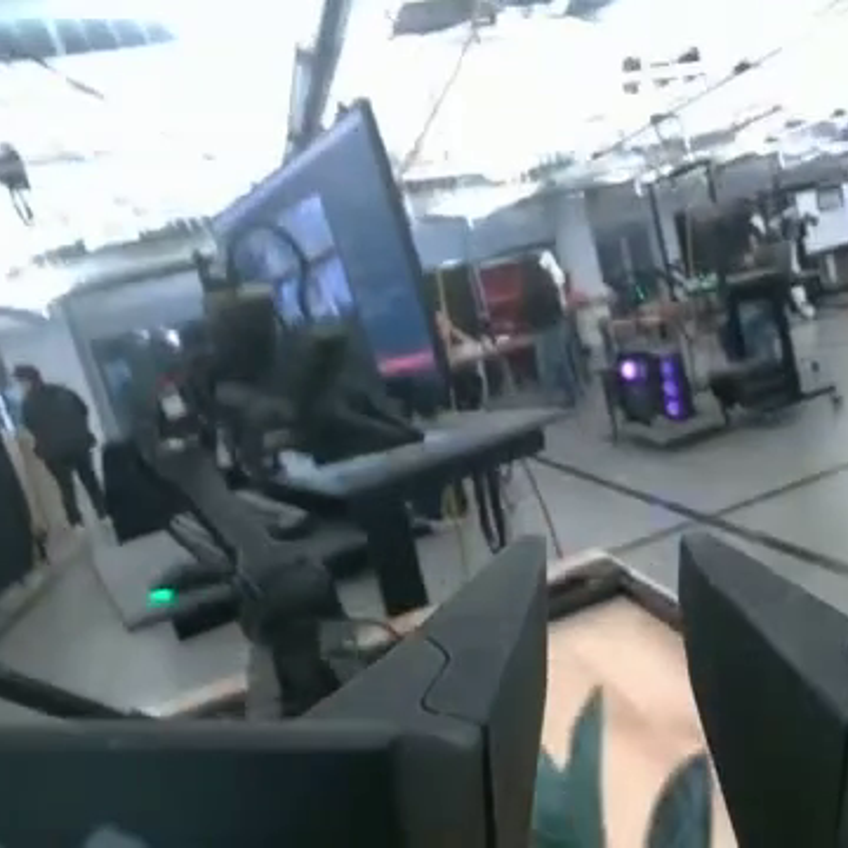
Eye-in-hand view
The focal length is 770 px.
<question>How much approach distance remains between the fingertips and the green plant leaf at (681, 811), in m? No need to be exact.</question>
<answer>0.11m</answer>
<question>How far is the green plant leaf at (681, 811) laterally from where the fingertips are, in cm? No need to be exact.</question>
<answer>4cm to the right</answer>
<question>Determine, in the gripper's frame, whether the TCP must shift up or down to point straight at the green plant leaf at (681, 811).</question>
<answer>down</answer>
